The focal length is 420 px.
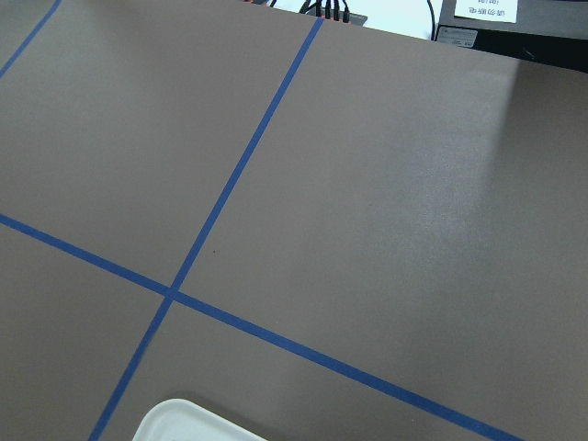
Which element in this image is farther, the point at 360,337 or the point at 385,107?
the point at 385,107

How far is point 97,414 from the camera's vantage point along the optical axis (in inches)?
15.74

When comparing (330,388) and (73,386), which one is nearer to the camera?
(330,388)

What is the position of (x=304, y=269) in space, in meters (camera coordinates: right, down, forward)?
(0.010, 0.051, 0.430)

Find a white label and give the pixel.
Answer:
(486, 10)

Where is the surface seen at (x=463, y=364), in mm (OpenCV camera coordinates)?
(151, 129, 377)

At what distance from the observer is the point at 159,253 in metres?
0.457

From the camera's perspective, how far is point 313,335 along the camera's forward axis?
1.323 feet

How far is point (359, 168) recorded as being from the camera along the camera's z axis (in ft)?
1.531

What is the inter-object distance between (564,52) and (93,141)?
2.042 feet

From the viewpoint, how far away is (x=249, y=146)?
0.496 metres

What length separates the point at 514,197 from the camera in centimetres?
43.1

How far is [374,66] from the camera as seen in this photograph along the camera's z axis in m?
0.519

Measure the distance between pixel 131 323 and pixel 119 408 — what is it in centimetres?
7.9

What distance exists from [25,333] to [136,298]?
0.403 ft

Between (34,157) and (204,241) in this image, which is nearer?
(204,241)

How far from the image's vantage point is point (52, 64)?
59.2 centimetres

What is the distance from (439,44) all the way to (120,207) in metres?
0.429
